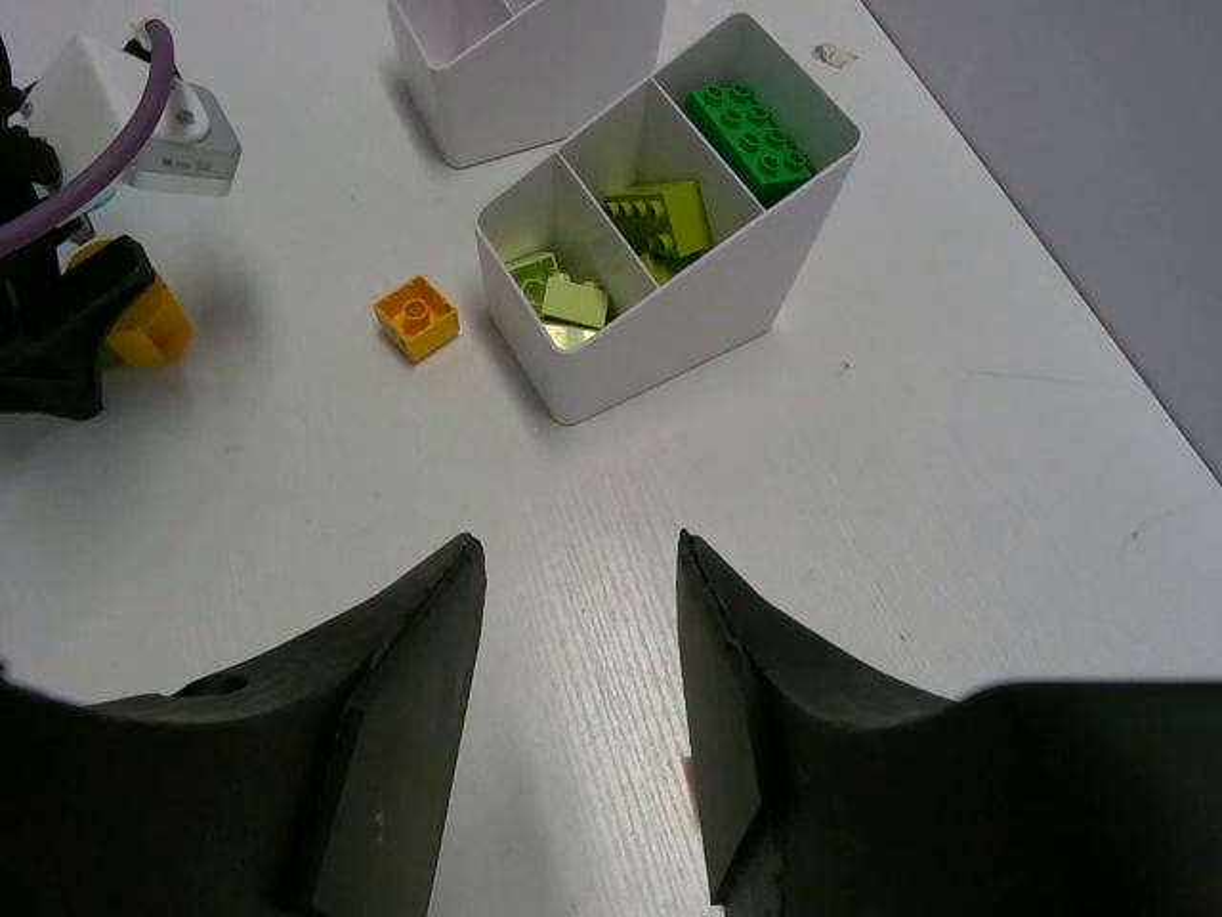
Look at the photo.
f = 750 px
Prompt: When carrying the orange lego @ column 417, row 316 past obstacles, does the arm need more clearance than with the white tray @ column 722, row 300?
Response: no

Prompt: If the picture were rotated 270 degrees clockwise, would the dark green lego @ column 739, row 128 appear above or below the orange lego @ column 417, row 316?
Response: above

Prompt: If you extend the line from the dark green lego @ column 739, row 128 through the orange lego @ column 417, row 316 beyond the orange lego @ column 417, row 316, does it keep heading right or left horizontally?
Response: left

